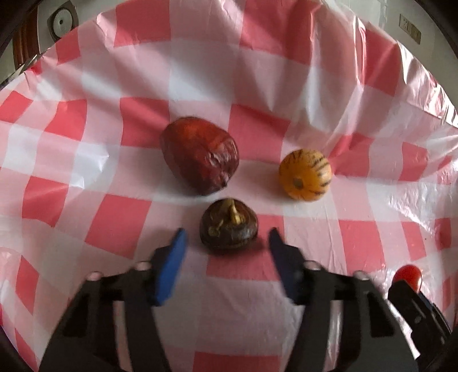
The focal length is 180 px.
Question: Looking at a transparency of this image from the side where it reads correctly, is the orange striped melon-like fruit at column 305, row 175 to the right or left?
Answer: right

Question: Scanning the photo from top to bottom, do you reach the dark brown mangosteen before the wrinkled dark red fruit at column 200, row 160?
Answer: no

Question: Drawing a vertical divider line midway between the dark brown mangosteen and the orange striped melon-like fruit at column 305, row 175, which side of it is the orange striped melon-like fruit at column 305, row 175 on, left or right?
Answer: right

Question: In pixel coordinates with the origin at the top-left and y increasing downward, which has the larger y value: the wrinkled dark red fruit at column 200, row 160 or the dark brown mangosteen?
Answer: the dark brown mangosteen

